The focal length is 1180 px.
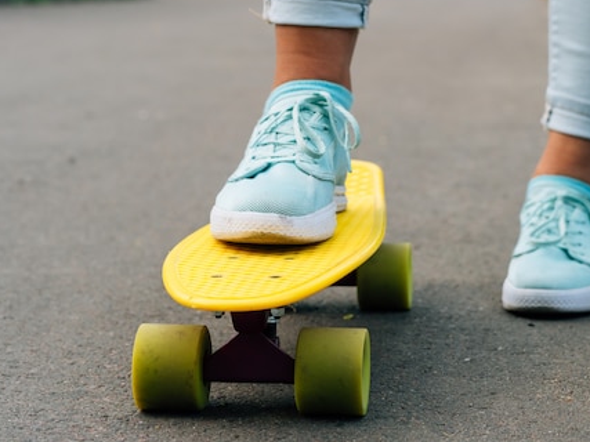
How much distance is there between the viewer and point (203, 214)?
3.18 m

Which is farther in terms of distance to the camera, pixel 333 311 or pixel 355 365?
pixel 333 311

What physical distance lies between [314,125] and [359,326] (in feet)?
1.41

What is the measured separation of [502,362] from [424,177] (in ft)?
5.46

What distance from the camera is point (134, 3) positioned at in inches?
436

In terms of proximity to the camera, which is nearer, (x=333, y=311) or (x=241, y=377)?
(x=241, y=377)

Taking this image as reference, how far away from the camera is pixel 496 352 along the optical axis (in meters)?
2.06

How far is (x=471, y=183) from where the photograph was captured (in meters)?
3.54

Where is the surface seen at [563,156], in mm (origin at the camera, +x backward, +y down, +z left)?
(-2374, -130, -541)

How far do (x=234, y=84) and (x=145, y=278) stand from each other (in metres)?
3.15

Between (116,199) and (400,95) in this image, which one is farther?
(400,95)

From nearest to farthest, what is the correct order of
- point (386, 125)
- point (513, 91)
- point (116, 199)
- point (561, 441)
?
point (561, 441) → point (116, 199) → point (386, 125) → point (513, 91)

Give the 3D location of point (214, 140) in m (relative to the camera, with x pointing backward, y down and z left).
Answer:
(-4.24, -0.29, 0.29)

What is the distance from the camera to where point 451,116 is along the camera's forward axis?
15.5 feet

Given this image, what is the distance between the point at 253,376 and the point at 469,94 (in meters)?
3.72

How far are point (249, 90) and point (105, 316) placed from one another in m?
3.25

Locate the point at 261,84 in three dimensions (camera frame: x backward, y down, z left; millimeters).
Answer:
(-5636, -651, 159)

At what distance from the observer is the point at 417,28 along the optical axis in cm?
875

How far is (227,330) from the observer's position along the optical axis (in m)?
2.19

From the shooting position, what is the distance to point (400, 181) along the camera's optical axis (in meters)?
3.57

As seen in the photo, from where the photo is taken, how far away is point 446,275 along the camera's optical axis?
2579mm

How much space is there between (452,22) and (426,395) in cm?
774

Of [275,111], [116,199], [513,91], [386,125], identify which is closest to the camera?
[275,111]
